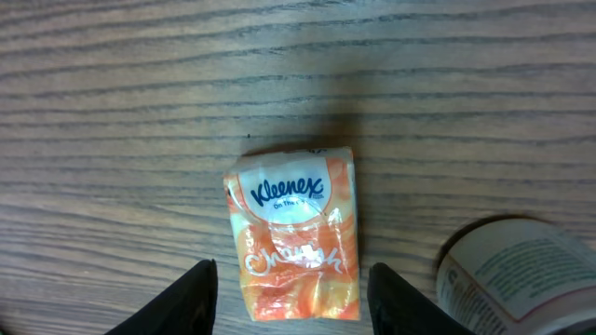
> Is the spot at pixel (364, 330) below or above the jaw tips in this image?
below
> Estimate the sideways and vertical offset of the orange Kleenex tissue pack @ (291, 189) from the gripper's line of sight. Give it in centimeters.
0.2 centimeters left and 1.5 centimeters up
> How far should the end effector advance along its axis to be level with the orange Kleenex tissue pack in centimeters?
2.9 centimeters
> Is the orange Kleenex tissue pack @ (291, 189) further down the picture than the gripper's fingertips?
no
